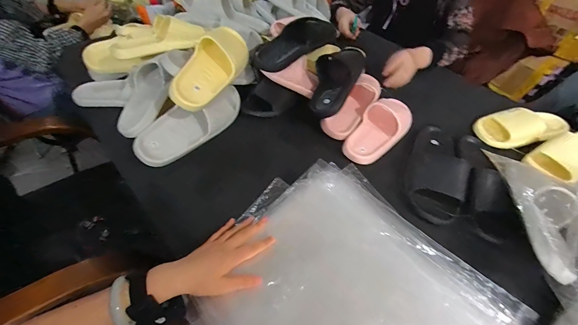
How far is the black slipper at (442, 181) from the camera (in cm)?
60.2
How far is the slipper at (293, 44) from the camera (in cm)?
72.1
